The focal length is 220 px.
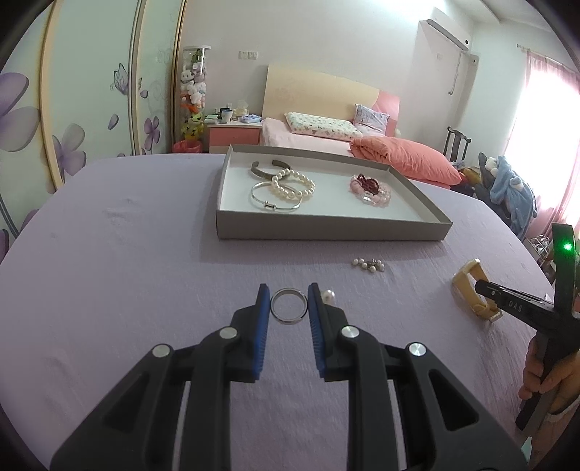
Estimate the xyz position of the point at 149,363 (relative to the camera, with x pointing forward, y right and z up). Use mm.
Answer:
(54, -47, -43)

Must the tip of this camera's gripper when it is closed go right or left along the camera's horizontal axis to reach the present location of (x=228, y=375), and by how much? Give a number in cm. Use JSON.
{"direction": "left", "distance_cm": 2.0}

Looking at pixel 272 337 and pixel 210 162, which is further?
pixel 210 162

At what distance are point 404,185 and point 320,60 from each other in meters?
2.084

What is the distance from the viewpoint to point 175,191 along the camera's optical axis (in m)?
0.278

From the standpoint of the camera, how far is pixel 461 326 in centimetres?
17.5

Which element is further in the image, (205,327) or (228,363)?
(205,327)

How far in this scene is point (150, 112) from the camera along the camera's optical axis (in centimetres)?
123.2

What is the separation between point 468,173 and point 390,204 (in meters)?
2.327

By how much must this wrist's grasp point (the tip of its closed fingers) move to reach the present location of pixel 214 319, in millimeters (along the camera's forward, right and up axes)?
(24, -56, -29)

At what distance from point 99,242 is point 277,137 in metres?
1.533

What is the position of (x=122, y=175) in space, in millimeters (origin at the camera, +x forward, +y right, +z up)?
(298, -291, 107)

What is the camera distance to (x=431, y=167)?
116.5 centimetres

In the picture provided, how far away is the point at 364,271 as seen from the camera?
0.720ft

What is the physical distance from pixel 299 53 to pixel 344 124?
2.851 feet

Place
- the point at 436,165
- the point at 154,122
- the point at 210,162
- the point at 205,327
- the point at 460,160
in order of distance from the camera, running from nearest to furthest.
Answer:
the point at 205,327, the point at 210,162, the point at 436,165, the point at 154,122, the point at 460,160

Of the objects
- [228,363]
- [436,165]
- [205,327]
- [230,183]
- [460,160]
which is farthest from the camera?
[460,160]

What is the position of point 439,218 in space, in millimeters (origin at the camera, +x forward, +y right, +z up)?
(299, 242, 29)

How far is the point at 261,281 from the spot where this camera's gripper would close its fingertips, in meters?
0.065

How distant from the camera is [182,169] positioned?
33.2cm

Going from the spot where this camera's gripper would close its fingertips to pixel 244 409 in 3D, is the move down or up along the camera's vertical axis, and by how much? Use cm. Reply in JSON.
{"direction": "down", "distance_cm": 7.4}

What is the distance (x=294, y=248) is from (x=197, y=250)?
0.321 ft

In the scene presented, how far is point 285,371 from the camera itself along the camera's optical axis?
0.133 metres

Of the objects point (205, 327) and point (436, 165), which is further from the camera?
point (436, 165)

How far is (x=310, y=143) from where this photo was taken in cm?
153.3

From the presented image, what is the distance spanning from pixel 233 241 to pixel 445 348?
0.241 meters

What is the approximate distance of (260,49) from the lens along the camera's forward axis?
1.529 meters
